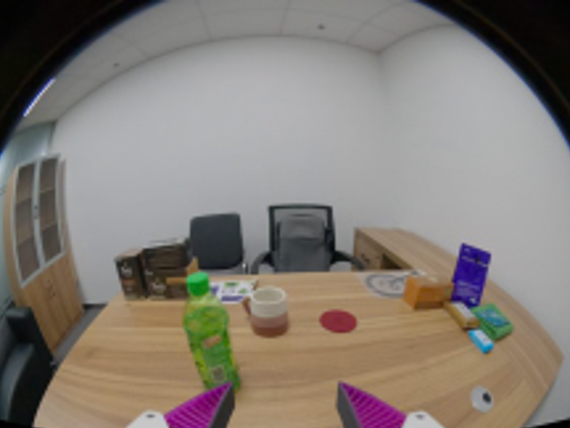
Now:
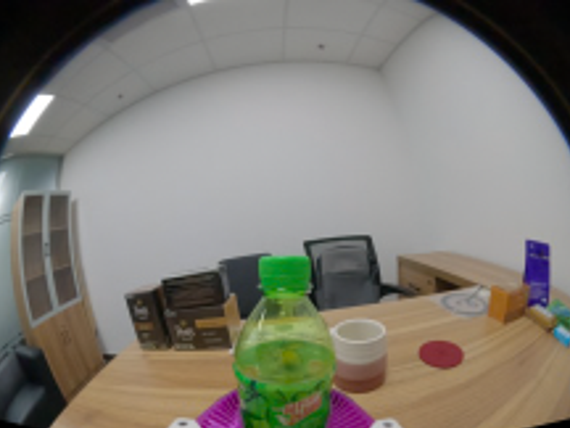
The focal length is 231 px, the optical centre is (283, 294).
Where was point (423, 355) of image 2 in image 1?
[323, 319]
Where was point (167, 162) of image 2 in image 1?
[152, 124]
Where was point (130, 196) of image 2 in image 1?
[115, 155]
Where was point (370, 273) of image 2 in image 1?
[325, 241]
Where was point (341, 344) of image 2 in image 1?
[253, 303]
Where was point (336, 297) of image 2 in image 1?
[290, 259]
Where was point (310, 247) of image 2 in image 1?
[273, 211]
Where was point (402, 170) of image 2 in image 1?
[378, 148]
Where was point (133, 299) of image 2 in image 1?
[121, 262]
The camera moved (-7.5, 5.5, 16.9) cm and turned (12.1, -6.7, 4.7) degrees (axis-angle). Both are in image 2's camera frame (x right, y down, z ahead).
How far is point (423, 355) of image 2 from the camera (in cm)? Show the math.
Same point in image 1: (323, 319)
Lens distortion: too large to triangulate
Depth by eye ~ 33.0 cm
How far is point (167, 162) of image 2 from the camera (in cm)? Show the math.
Same point in image 1: (152, 124)
Lens distortion: too large to triangulate
Depth by eye ~ 149.1 cm
